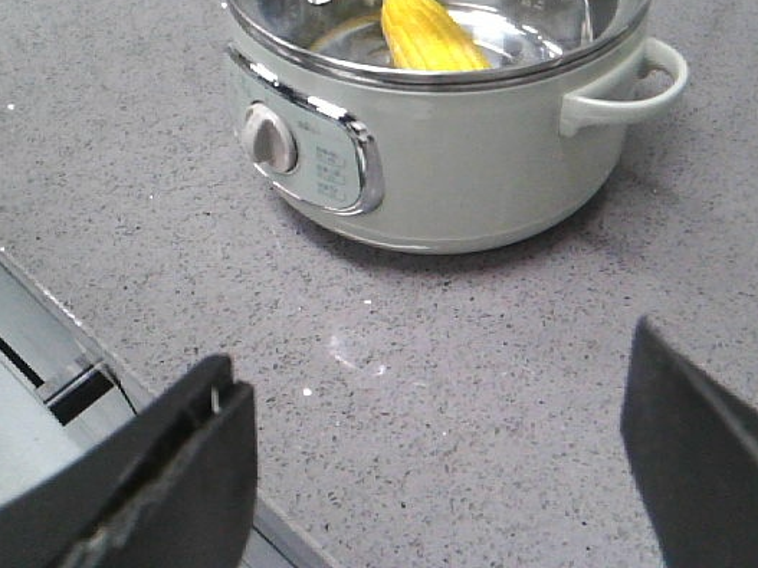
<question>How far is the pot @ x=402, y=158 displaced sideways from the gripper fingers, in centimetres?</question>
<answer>Roughly 1.4 centimetres left for the pot @ x=402, y=158.</answer>
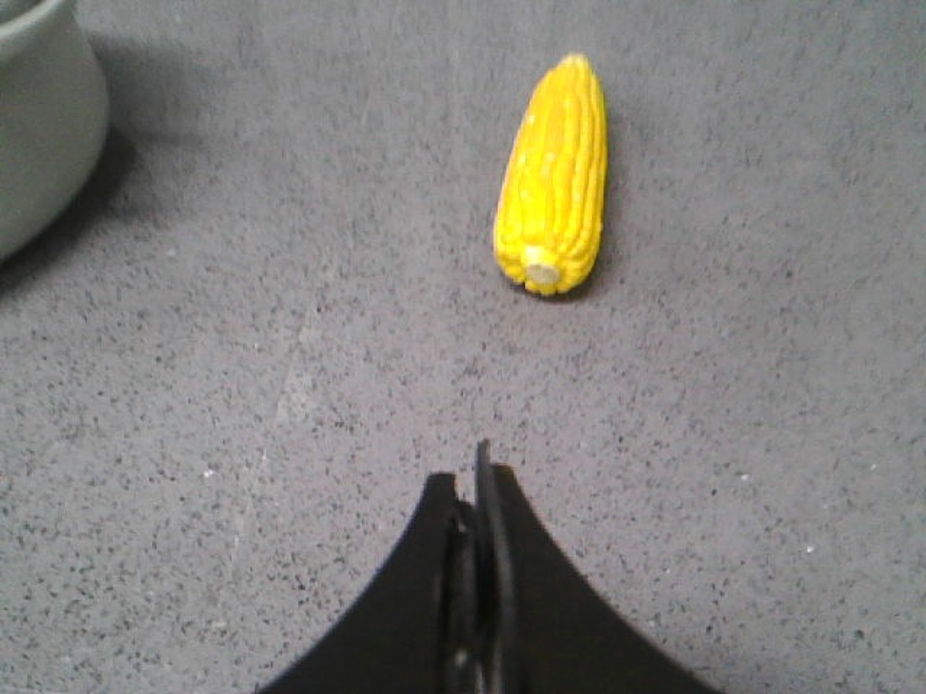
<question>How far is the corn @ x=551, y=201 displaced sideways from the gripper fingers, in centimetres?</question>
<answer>Roughly 3.8 centimetres right for the corn @ x=551, y=201.</answer>
